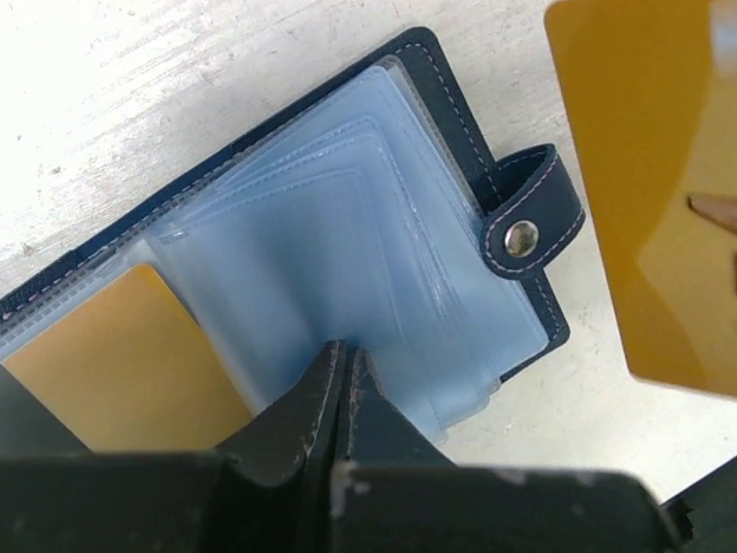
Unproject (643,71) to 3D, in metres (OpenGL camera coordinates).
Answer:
(0.038, 0.029, -0.076)

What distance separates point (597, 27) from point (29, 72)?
11.4 centimetres

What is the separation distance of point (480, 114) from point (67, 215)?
0.108 metres

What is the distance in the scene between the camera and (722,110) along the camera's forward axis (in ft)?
0.242

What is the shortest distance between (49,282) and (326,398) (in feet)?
0.244

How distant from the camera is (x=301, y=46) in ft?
0.435

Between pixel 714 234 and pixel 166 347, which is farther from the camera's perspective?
pixel 166 347

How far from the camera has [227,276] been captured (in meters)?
0.134

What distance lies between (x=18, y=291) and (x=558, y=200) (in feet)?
0.444

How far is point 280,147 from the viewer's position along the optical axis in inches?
5.18

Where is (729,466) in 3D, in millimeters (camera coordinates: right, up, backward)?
(151, -79, -224)

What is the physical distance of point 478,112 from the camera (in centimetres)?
14.9

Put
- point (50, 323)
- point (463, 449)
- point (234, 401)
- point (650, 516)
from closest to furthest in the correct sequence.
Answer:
point (650, 516)
point (50, 323)
point (234, 401)
point (463, 449)

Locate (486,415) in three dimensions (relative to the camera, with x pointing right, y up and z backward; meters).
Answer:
(0.039, -0.045, -0.177)

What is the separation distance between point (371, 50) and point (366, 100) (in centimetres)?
1.5

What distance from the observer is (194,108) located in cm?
13.0

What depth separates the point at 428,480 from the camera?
3.2 centimetres

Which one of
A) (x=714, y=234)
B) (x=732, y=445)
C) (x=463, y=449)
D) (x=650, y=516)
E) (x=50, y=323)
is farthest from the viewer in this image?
(x=732, y=445)

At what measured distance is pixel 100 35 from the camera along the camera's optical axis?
0.120m

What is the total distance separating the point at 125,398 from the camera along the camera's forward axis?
0.124 metres

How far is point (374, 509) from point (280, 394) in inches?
4.55

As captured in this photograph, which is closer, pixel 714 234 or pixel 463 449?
pixel 714 234
